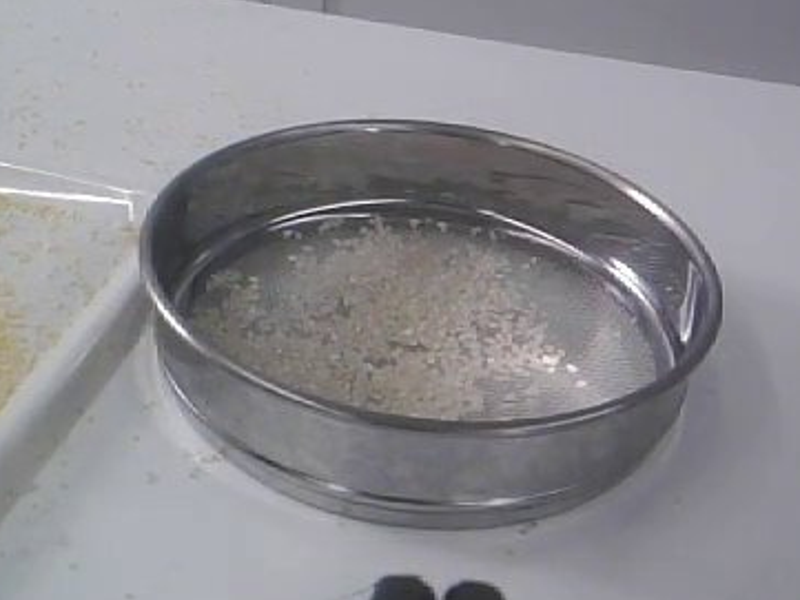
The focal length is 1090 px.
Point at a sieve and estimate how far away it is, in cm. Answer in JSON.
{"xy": [428, 326], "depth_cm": 42.9}
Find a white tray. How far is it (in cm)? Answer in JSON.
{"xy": [69, 262], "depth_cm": 44.4}
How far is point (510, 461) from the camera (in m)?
0.32
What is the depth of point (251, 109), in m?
0.58
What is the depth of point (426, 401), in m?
0.39
